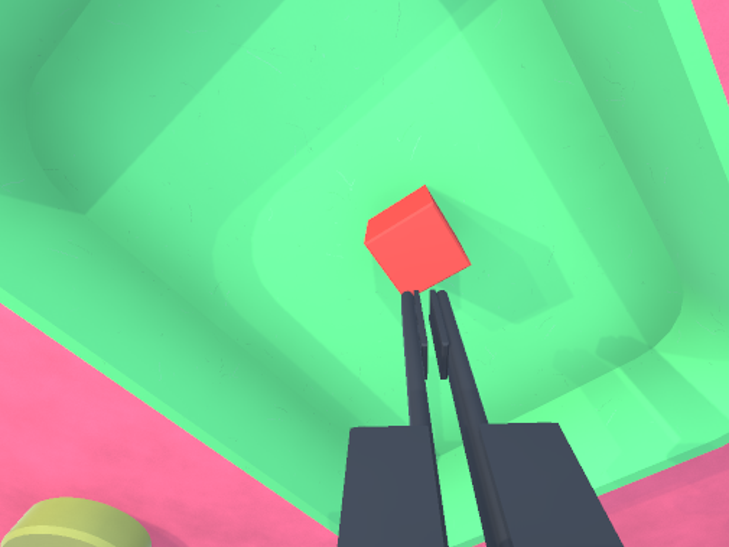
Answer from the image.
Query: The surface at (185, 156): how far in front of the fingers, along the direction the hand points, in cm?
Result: 5.0 cm forward.
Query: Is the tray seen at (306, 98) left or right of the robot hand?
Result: Left, I think.
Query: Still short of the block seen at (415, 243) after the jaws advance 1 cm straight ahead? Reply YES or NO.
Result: YES.
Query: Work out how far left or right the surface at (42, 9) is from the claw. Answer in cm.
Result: It comes to 12.1 cm left.
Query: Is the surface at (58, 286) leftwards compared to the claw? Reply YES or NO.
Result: YES.
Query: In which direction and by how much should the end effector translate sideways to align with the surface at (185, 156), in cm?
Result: Should be 9.4 cm left.
